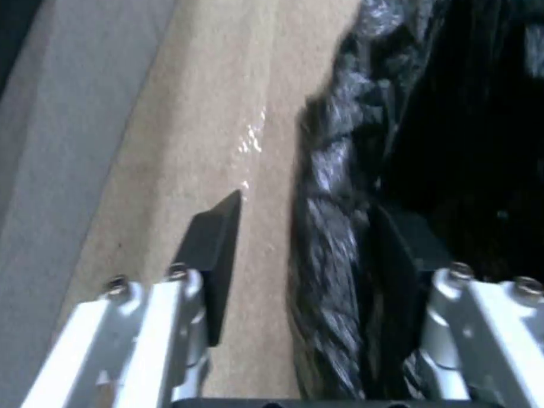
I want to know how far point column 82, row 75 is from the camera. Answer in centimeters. Maybe 34.6 cm.
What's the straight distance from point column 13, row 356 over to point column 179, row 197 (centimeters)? About 22.0 cm.
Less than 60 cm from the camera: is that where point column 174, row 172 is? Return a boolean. true
